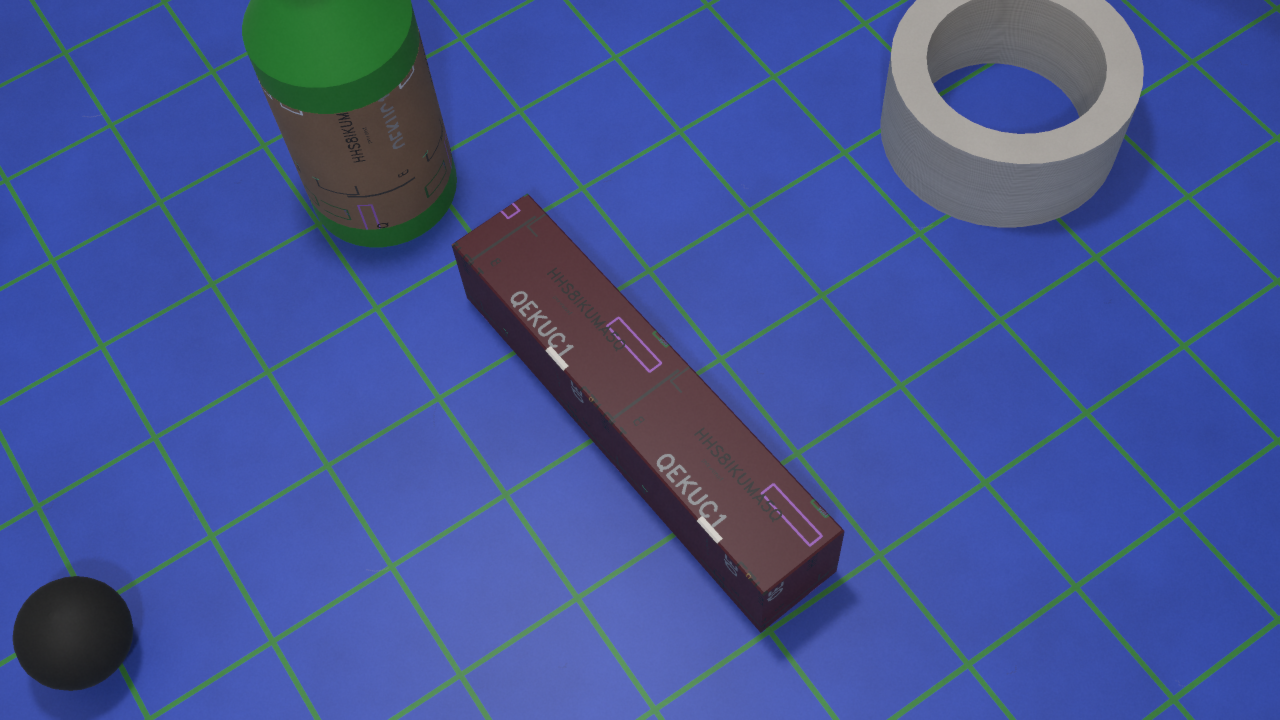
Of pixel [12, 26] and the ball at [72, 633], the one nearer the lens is the ball at [72, 633].
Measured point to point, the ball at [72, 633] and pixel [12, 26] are 34 centimetres apart.
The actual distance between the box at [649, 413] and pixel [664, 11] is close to 24 centimetres.
